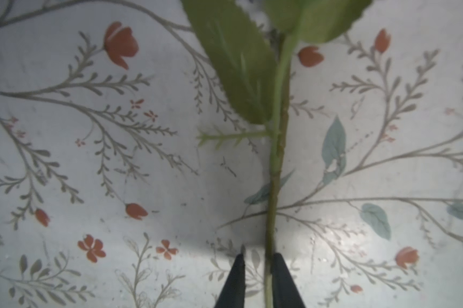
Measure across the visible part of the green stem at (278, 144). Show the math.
True size ≈ 13.0 cm
Edge pixels: (265, 303), (288, 34)
Apparent size = √((288 − 265)² + (303 − 34)²) = 270 px
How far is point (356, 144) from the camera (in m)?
0.081
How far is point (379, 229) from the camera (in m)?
0.090
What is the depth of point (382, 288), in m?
0.099
